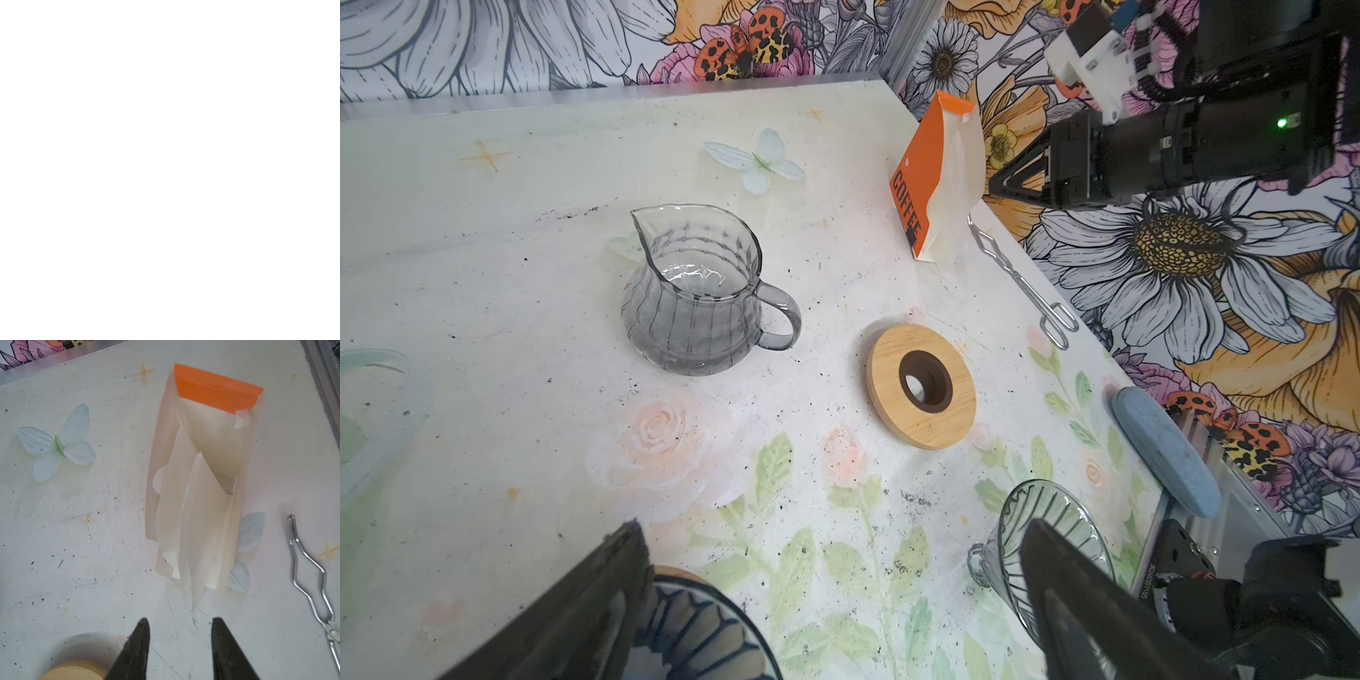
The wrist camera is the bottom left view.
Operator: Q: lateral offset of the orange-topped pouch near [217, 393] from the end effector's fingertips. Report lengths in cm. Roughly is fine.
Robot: 2 centimetres to the right.
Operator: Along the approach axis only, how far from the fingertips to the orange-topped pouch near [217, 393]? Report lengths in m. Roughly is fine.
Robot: 0.06 metres.
